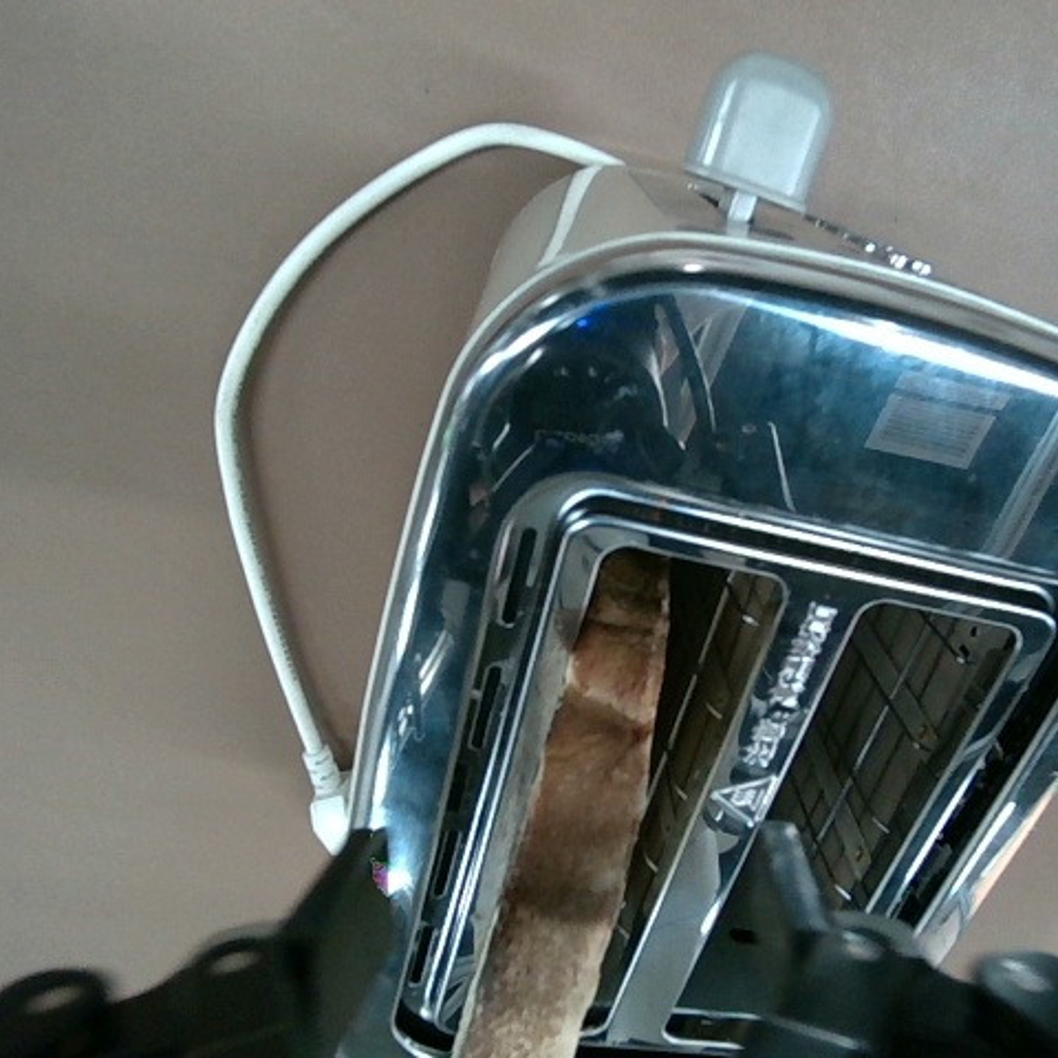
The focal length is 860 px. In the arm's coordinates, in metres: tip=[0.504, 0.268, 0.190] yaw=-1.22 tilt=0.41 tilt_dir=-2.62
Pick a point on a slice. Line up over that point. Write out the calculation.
Slice: at (580, 818)
Going straight down, the gripper lands at: (577, 861)
Gap right in the picture ≈ 0.001 m
Gap up in the picture ≈ 0.027 m
Picture right, in the arm's axes = (cos(yaw), sin(yaw)) = (cos(-1.22), sin(-1.22)) = (0.344, -0.939)
Picture up, in the arm's axes = (-sin(yaw), cos(yaw)) = (0.939, 0.344)
Move = gap right · picture right + gap up · picture up = 0.001 · (0.344, -0.939) + 0.027 · (0.939, 0.344) = (0.026, 0.008) m
New position = tip + move = (0.504, 0.268) + (0.026, 0.008) = (0.530, 0.276) m
Length of the move = √(0.026² + 0.008²) = 0.027 m
Lined up already (within 0.02 m)? 0.027 ≥ 0.02, so no
